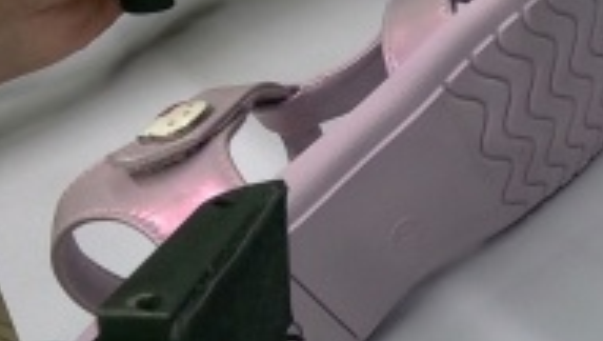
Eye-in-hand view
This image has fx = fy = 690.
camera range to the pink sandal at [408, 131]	14.0 centimetres
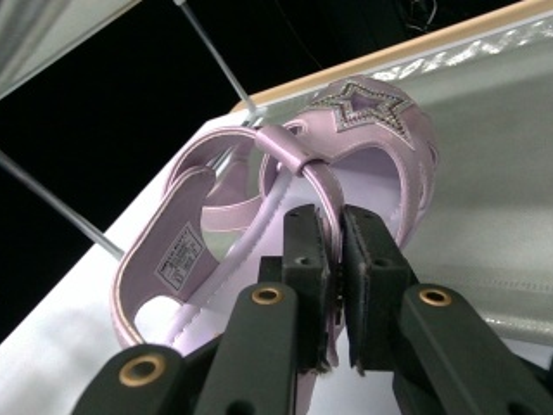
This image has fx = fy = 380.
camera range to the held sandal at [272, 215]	15.9 centimetres
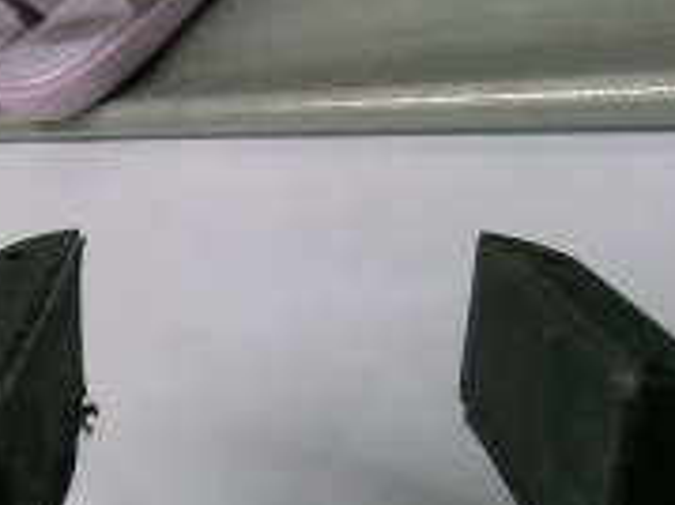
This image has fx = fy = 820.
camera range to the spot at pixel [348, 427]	14.7 centimetres
